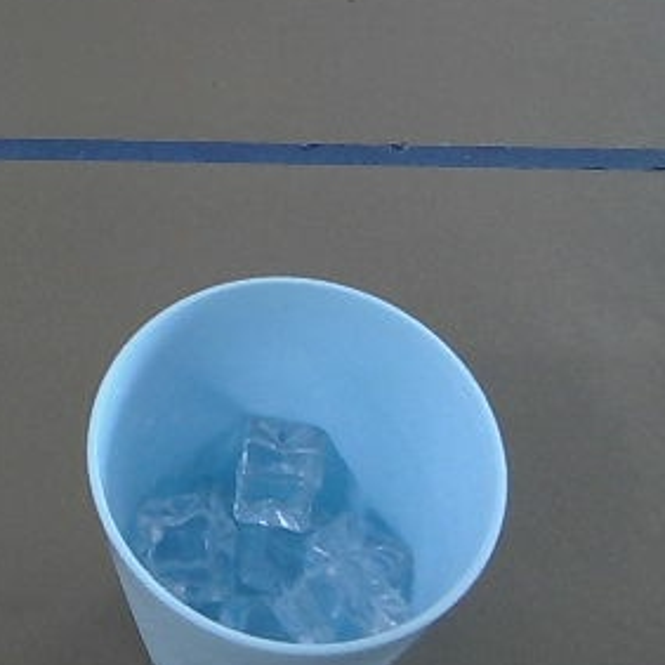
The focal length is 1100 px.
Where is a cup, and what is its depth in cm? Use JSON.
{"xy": [319, 352], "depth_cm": 23.7}
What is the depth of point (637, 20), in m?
0.42
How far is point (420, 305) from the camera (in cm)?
32.7
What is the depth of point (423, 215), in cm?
35.0
